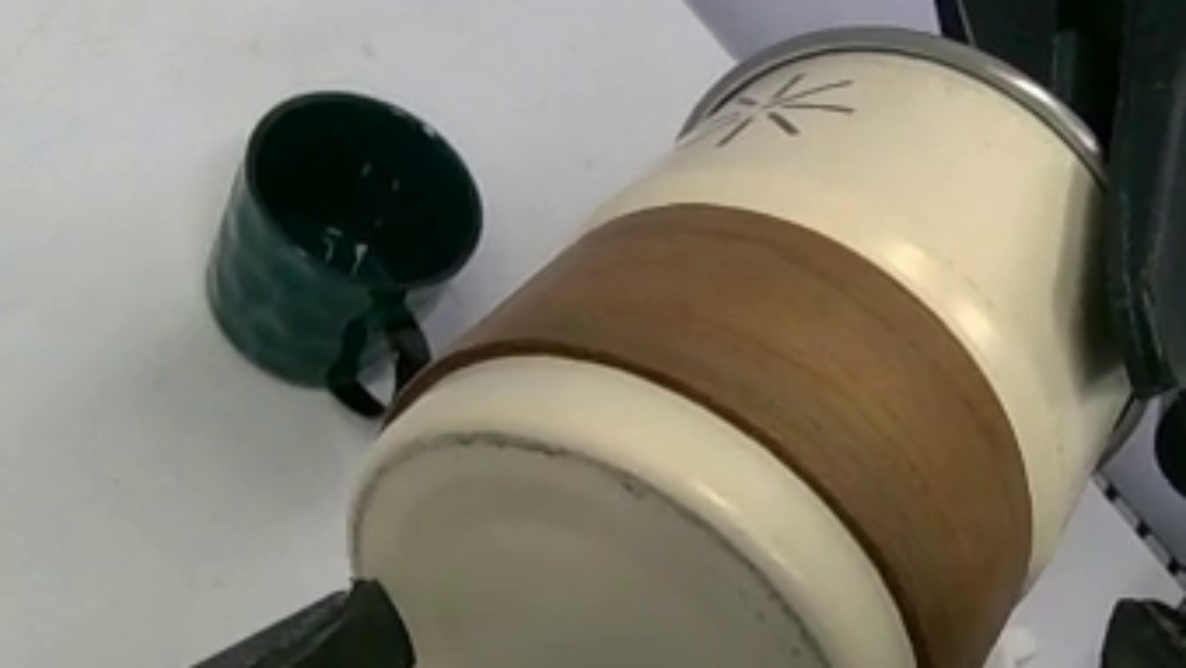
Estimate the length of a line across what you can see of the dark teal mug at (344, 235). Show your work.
True size ~ 11.4 cm
Endpoints: (284, 376), (398, 110)
Size in pixels = sqrt((398 - 284)**2 + (376 - 110)**2) = 289 px
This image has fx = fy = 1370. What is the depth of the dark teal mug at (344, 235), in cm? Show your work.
Distance = focal length * true size / size in pixels = 1370 * 11.4 / 289 = 54.0 cm
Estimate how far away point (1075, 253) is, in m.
0.159
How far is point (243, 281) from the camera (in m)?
0.509
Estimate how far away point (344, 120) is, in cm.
52.8
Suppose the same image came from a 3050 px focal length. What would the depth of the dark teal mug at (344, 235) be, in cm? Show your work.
Distance = focal length * true size / size in pixels = 3050 * 11.4 / 289 = 120.3 cm
